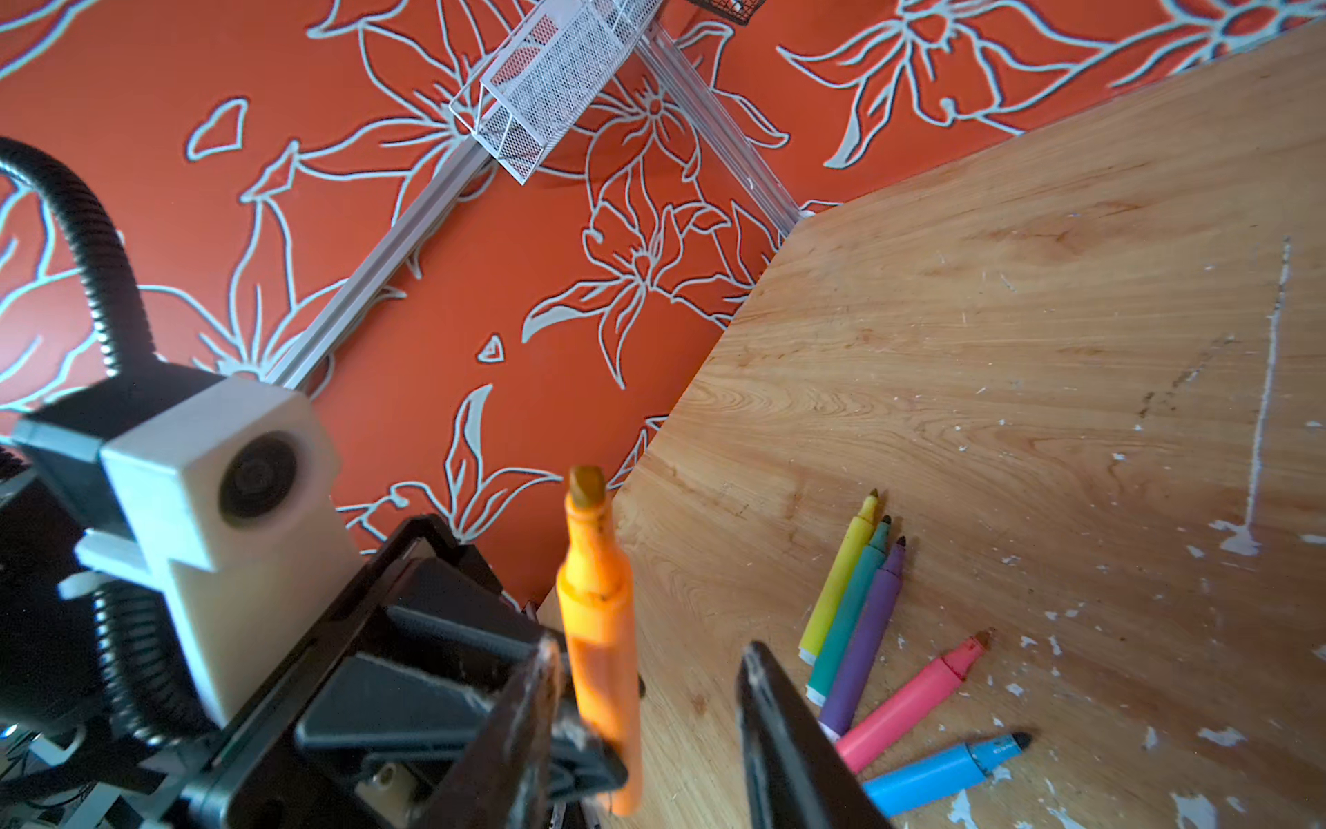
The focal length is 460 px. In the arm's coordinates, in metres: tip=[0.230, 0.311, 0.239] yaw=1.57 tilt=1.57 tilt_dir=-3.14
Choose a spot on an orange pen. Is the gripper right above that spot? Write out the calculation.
Orange pen: pixel (596, 591)
Where the gripper would land: (642, 666)
Gap right in the picture ≈ 0.009 m, ignoring height (the point only appears left of the landing spot because of the viewpoint)
Gap up in the picture ≈ 0.000 m
Picture right, in the arm's axes = (cos(yaw), sin(yaw)) = (cos(1.57), sin(1.57)) = (0.001, 1.000)
Picture up, in the arm's axes = (-sin(yaw), cos(yaw)) = (-1.000, 0.001)
Move = gap right * picture right + gap up * picture up = 0.009 * (0.001, 1.000) + 0.000 * (-1.000, 0.001) = (0.000, 0.009) m
Target = tip + move = (0.230, 0.311) + (0.000, 0.009) = (0.230, 0.320) m
Length of the move = sqrt(0.000^2 + 0.009^2) = 0.009 m
Lined up (within 0.02 m)? 0.009 < 0.02, so yes
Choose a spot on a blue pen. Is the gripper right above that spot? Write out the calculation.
Blue pen: pixel (927, 781)
Where the gripper would land: (642, 666)
Gap right in the picture ≈ -0.025 m, ignoring height (the point only appears right of the landing spot because of the viewpoint)
Gap up in the picture ≈ 0.057 m, ignoring height (the point only appears below the landing spot because of the viewpoint)
Picture right, in the arm's axes = (cos(yaw), sin(yaw)) = (cos(1.57), sin(1.57)) = (0.001, 1.000)
Picture up, in the arm's axes = (-sin(yaw), cos(yaw)) = (-1.000, 0.001)
Move = gap right * picture right + gap up * picture up = -0.025 * (0.001, 1.000) + 0.057 * (-1.000, 0.001) = (-0.057, -0.025) m
Target = tip + move = (0.230, 0.311) + (-0.057, -0.025) = (0.173, 0.286) m
Length of the move = sqrt((-0.057)^2 + (-0.025)^2) = 0.062 m
Lined up (within 0.02 m)? 0.062 >= 0.02, so no
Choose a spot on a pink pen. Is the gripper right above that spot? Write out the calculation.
Pink pen: pixel (905, 709)
Where the gripper would land: (642, 666)
Gap right in the picture ≈ -0.020 m, ignoring height (the point only appears right of the landing spot because of the viewpoint)
Gap up in the picture ≈ 0.087 m, ignoring height (the point only appears below the landing spot because of the viewpoint)
Picture right, in the arm's axes = (cos(yaw), sin(yaw)) = (cos(1.57), sin(1.57)) = (0.001, 1.000)
Picture up, in the arm's axes = (-sin(yaw), cos(yaw)) = (-1.000, 0.001)
Move = gap right * picture right + gap up * picture up = -0.020 * (0.001, 1.000) + 0.087 * (-1.000, 0.001) = (-0.087, -0.020) m
Target = tip + move = (0.230, 0.311) + (-0.087, -0.020) = (0.143, 0.291) m
Length of the move = sqrt((-0.087)^2 + (-0.020)^2) = 0.089 m
Lined up (within 0.02 m)? 0.089 >= 0.02, so no
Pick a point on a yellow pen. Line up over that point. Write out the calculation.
Yellow pen: pixel (863, 522)
Where the gripper would land: (642, 666)
Gap right in the picture ≈ 0.011 m
Gap up in the picture ≈ 0.195 m
Picture right, in the arm's axes = (cos(yaw), sin(yaw)) = (cos(1.57), sin(1.57)) = (0.001, 1.000)
Picture up, in the arm's axes = (-sin(yaw), cos(yaw)) = (-1.000, 0.001)
Move = gap right * picture right + gap up * picture up = 0.011 * (0.001, 1.000) + 0.195 * (-1.000, 0.001) = (-0.195, 0.011) m
Target = tip + move = (0.230, 0.311) + (-0.195, 0.011) = (0.035, 0.322) m
Length of the move = sqrt((-0.195)^2 + 0.011^2) = 0.195 m
Lined up before moving (within 0.02 m)? 0.195 >= 0.02, so no
